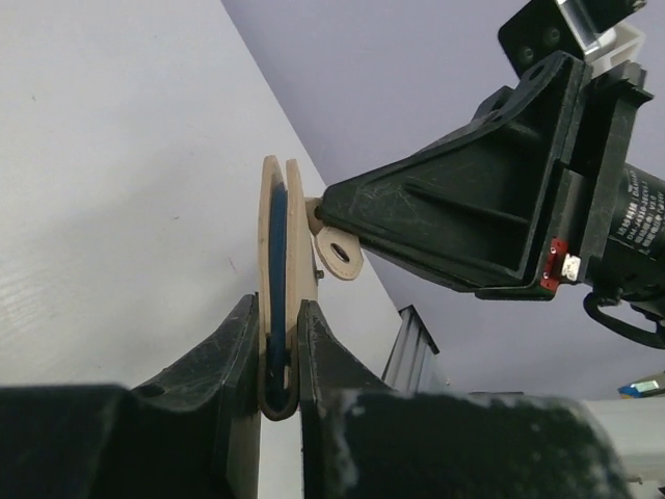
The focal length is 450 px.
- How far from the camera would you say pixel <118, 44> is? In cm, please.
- It's roughly 39.0 centimetres from the lens.
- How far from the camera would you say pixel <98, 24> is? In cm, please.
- It's roughly 37.8 centimetres from the lens.
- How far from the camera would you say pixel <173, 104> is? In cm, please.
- It's roughly 42.2 centimetres from the lens.
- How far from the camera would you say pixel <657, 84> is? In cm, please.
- It's roughly 54.9 centimetres from the lens.
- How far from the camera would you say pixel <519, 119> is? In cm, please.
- It's roughly 18.6 centimetres from the lens.
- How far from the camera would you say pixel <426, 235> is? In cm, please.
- It's roughly 17.9 centimetres from the lens.
